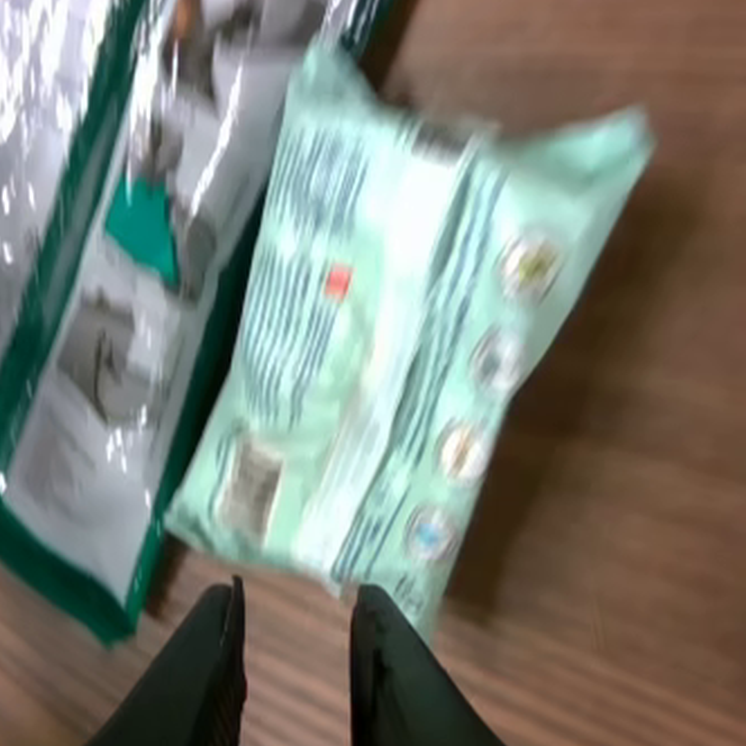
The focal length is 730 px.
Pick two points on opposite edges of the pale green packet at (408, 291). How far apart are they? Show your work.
Real size ≈ 10.4 cm
Opposite edges: (309, 573), (466, 130)
Size in the image = √((466 - 309)² + (573 - 130)²) = 470 px
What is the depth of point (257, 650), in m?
0.217
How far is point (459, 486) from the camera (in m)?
0.147
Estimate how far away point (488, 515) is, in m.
0.174
